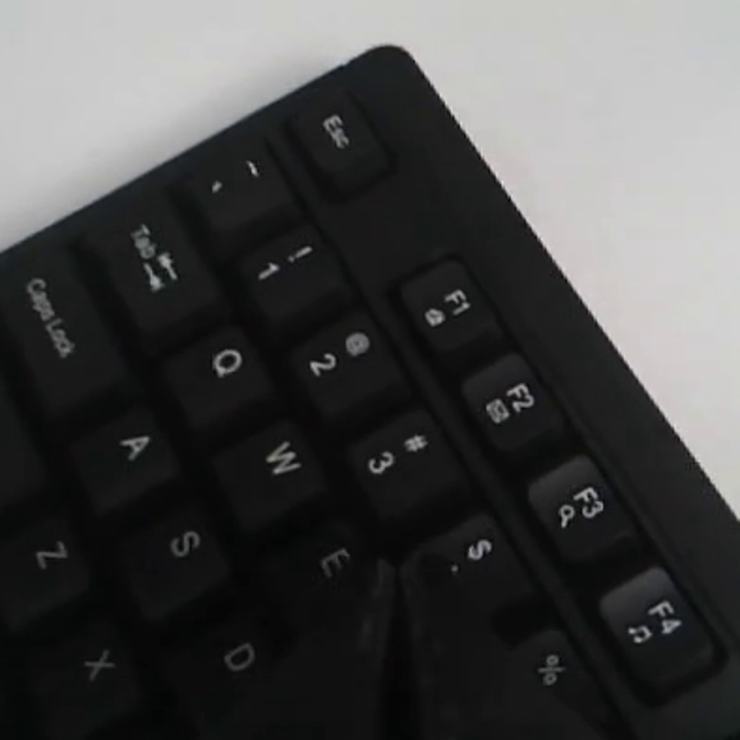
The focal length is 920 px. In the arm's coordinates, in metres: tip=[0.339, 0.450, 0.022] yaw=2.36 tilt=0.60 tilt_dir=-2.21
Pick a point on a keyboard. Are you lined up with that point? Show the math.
Keyboard: pixel (87, 479)
Going straight down, the gripper lands at: (401, 669)
Offset right in the picture ≈ -0.049 m
Offset up in the picture ≈ 0.027 m
Picture right, in the arm's axes = (cos(yaw), sin(yaw)) = (cos(2.36), sin(2.36)) = (-0.710, 0.704)
Picture up, in the arm's axes = (-sin(yaw), cos(yaw)) = (-0.704, -0.710)
Move = offset right · picture right + offset up · picture up = -0.049 · (-0.710, 0.704) + 0.027 · (-0.704, -0.710) = (0.016, -0.054) m
New position = tip + move = (0.339, 0.450) + (0.016, -0.054) = (0.355, 0.396) m
Length of the move = √(0.016² + (-0.054)²) = 0.056 m
Lined up (within 0.02 m)? 0.056 ≥ 0.02, so no
